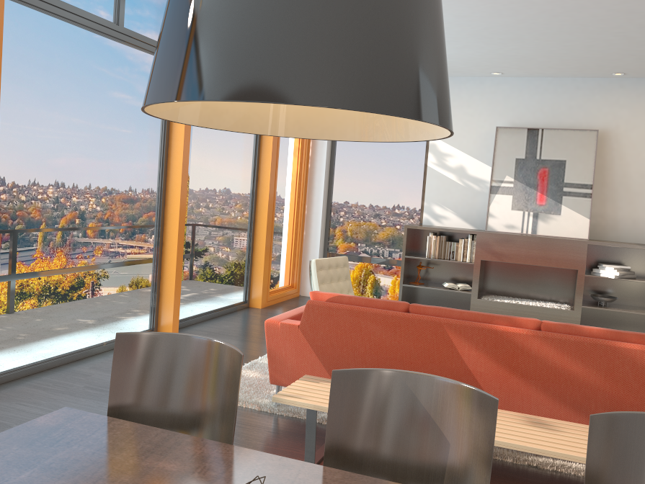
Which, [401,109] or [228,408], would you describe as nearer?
[401,109]

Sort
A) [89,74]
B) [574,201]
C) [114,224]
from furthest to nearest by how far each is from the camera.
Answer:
[574,201], [114,224], [89,74]

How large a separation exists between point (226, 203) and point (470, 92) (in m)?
3.56

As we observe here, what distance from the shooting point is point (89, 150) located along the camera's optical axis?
5.08m

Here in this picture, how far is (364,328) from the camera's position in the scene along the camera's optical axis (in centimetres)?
393

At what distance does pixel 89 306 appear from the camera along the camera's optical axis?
5267 mm

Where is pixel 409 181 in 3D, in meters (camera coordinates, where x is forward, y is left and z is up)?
(8.76, -1.20, 0.84)

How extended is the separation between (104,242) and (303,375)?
2.25 meters

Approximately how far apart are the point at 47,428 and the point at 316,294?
232cm

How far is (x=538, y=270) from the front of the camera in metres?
7.53

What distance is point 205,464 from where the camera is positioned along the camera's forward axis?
1.77m

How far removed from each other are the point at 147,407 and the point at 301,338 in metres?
1.99

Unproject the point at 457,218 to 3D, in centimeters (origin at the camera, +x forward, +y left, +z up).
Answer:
(849, -179, 31)

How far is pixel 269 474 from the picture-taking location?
1.74 m

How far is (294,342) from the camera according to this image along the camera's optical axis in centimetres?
413

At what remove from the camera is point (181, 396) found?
7.10ft

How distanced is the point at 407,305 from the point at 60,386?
2504 mm

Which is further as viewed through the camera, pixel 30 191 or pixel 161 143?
pixel 161 143

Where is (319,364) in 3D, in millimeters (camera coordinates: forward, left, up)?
(4105, 18, -786)

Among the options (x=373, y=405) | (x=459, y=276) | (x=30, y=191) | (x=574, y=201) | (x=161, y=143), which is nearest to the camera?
(x=373, y=405)

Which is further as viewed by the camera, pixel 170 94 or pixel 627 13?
pixel 627 13

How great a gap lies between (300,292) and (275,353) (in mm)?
5036

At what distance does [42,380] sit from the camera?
4586mm
